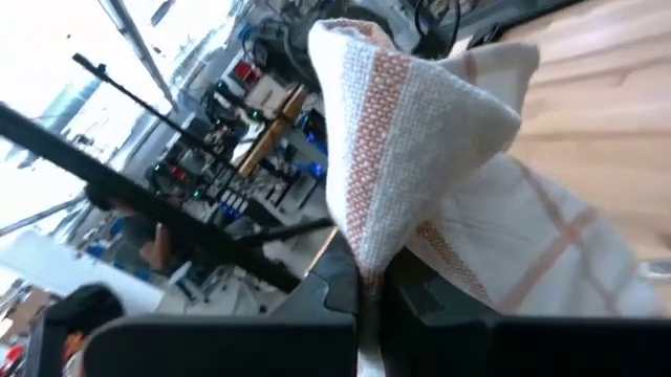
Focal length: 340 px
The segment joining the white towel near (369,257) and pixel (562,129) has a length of 51.9cm.
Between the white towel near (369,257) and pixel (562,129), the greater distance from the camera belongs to pixel (562,129).
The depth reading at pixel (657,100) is 39.6cm.
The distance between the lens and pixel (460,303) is 6.1cm.
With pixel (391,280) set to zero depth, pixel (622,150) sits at 31.9cm.
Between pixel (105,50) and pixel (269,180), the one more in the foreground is pixel (269,180).
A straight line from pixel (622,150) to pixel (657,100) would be 7.2cm long.
